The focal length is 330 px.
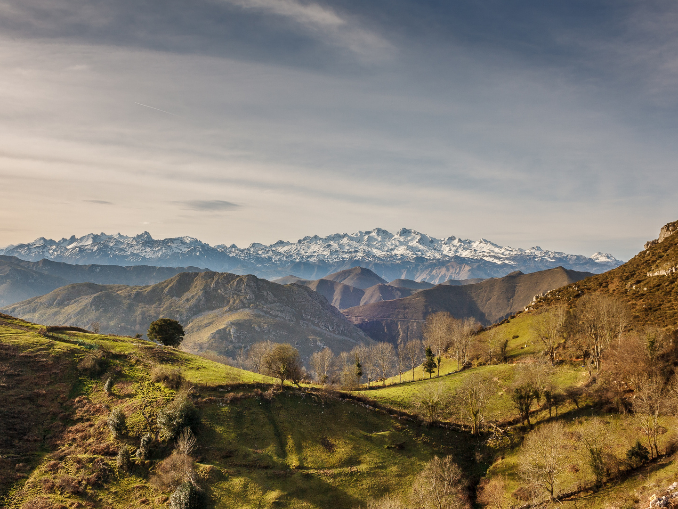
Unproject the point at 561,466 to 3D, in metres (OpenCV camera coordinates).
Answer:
(35.20, 33.50, 50.68)

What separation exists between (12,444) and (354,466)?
58404mm

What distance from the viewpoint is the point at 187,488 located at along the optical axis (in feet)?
166

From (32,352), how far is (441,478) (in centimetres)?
9359

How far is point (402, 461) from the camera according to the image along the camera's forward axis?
62074 millimetres

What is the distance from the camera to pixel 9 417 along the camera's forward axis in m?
63.8

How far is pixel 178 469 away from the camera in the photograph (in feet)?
184

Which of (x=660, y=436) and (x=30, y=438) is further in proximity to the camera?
(x=30, y=438)

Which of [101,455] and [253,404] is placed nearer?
[101,455]

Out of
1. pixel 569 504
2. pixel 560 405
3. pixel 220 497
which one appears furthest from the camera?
pixel 560 405

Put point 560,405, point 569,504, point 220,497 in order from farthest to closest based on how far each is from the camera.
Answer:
point 560,405 > point 220,497 > point 569,504

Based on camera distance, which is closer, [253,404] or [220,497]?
[220,497]

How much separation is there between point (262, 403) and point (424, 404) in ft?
119

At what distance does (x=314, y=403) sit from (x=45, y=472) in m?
46.5

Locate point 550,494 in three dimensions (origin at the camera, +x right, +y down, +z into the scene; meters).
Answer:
(30.37, 34.42, 46.13)

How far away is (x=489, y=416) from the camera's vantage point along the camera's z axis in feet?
233

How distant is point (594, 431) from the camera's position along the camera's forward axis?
50208mm

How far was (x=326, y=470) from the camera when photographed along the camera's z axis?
196ft

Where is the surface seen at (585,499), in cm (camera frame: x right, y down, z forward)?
(3349, 3318, 4328)

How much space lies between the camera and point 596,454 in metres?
45.6

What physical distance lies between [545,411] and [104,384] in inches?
3737

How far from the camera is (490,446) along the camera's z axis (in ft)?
210

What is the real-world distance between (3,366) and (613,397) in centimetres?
12249
